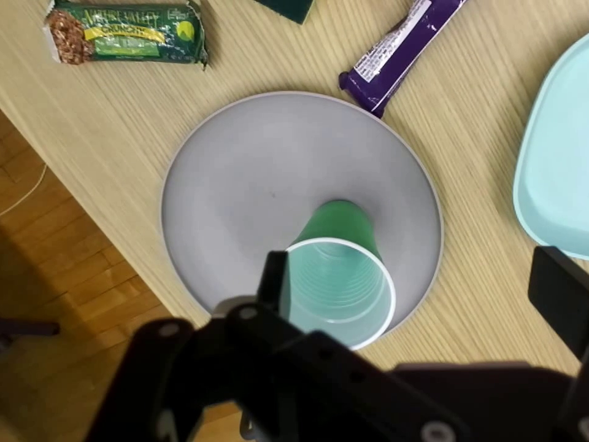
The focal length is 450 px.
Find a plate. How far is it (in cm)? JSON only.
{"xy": [290, 151], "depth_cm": 39.5}
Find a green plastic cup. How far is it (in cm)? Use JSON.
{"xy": [342, 304], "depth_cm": 35.9}
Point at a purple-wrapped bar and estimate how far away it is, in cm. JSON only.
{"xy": [372, 80], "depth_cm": 35.0}
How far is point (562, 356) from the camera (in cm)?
43.8
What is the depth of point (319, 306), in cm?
35.9
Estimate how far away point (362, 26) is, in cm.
35.4
